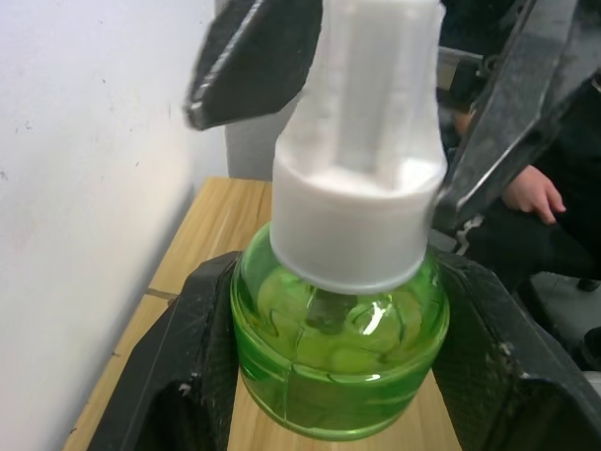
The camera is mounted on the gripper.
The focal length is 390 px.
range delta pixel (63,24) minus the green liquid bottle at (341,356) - 21.3 cm.
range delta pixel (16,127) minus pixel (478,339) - 18.0 cm.
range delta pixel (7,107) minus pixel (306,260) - 17.6 cm.
